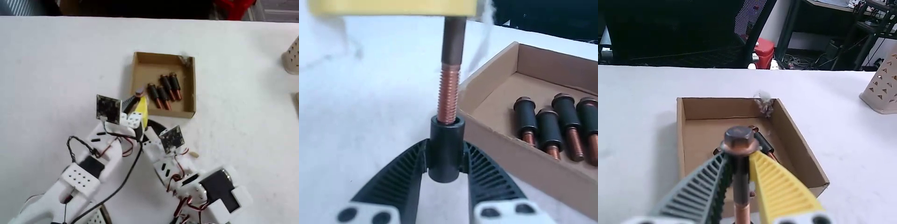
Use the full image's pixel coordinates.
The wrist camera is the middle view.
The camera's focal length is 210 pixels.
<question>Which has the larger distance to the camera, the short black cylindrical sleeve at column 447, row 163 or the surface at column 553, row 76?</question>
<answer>The more distant is the surface at column 553, row 76.</answer>
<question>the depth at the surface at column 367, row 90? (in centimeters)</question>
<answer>27.5 centimeters from the camera.</answer>
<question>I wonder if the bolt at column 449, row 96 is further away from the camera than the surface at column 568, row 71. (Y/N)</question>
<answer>N</answer>
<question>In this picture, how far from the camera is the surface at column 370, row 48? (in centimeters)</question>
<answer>Maybe 36.0 centimeters.</answer>
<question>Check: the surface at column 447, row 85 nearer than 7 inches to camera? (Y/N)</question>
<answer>Y</answer>
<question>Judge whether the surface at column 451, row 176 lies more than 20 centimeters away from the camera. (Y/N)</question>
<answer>N</answer>
